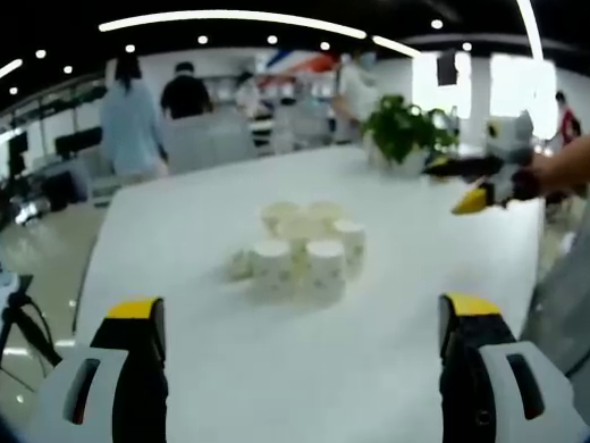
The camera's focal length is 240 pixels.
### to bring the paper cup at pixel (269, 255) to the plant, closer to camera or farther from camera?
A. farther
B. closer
A

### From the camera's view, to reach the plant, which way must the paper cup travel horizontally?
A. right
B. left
A

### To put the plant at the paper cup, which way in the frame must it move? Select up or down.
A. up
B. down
B

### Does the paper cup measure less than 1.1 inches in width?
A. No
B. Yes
A

